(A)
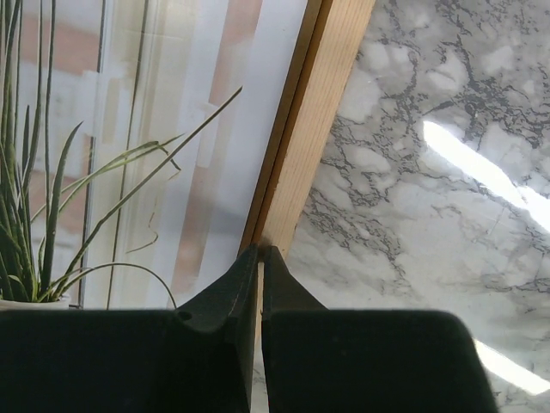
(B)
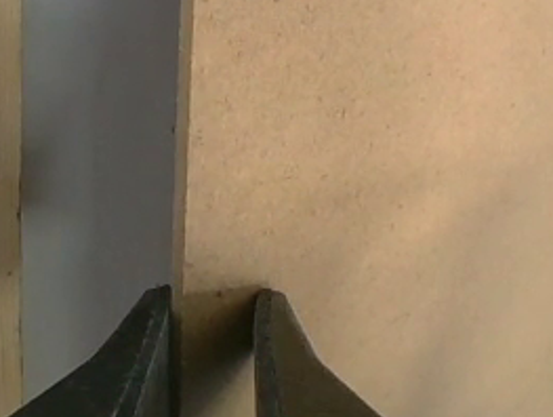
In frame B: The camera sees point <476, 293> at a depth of 25.8 centimetres.
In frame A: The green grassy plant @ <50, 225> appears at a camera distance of 14.8 centimetres.
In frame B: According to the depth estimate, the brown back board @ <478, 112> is 21.3 centimetres from the camera.
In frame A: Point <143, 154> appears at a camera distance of 14.1 centimetres.
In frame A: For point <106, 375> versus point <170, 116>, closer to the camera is point <106, 375>.
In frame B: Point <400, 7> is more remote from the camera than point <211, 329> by 2.4 centimetres.
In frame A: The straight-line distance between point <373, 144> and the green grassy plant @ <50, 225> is 15.2 centimetres.
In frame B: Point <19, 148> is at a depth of 16.4 centimetres.
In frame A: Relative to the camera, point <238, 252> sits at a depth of 16.9 centimetres.
